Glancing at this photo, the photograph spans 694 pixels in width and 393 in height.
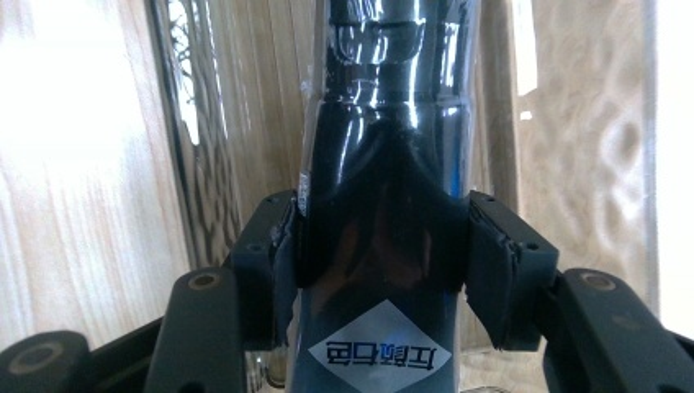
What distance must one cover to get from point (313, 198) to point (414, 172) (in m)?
0.02

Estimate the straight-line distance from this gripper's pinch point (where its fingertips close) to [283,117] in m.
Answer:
0.09

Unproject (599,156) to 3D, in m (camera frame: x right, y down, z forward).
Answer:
(0.113, -0.018, 0.157)

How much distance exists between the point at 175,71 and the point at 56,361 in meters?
0.15

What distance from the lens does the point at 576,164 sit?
0.15 metres

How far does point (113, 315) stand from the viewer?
17.5cm

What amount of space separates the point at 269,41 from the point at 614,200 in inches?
6.79

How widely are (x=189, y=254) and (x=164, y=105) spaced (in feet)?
0.24

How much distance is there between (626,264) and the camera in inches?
6.34

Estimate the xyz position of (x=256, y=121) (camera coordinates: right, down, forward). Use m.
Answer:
(-0.043, -0.036, 0.172)

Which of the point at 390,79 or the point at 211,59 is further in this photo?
the point at 211,59

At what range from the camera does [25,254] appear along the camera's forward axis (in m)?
0.17

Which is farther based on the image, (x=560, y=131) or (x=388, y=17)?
(x=560, y=131)

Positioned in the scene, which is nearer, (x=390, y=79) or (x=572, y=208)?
(x=390, y=79)

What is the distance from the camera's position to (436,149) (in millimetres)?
79

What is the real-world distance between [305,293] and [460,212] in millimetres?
42

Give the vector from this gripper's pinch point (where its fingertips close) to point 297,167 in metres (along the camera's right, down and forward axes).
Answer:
(-0.033, -0.023, 0.064)

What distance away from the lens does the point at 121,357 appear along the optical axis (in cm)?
6.1

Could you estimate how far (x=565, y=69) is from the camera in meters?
0.16

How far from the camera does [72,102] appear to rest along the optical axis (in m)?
0.16

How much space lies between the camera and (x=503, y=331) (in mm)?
74

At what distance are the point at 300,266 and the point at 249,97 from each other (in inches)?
4.34

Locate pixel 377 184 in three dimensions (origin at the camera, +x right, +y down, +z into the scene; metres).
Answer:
(0.007, -0.003, 0.078)

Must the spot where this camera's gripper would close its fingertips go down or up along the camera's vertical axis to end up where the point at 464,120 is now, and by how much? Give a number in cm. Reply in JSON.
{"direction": "up", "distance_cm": 2.6}

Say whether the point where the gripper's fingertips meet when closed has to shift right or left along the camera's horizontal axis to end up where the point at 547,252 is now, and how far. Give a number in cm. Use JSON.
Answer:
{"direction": "right", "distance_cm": 3.1}
